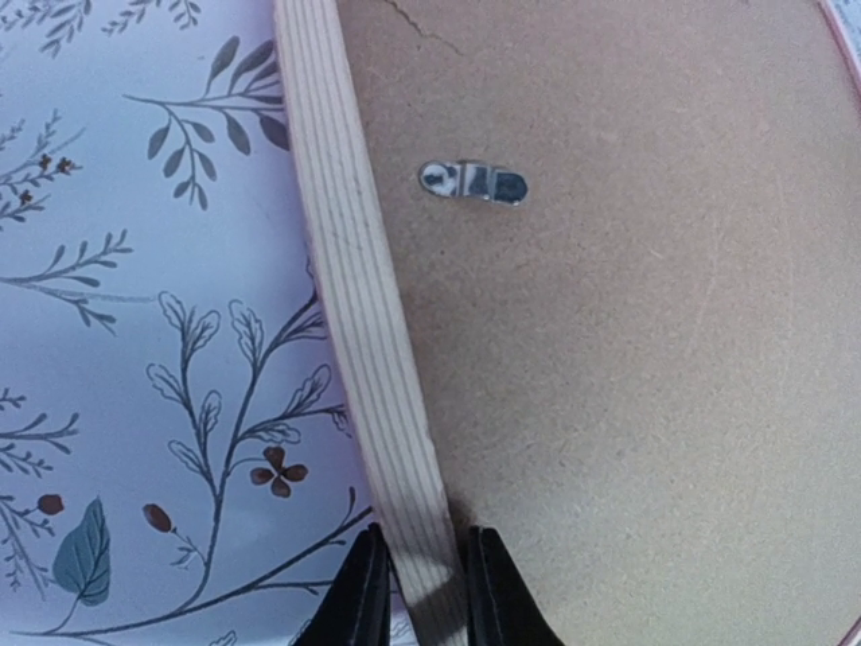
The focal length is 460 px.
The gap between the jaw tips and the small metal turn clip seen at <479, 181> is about 84 mm.
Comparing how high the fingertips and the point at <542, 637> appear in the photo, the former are higher.
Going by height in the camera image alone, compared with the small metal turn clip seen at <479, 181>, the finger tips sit lower.
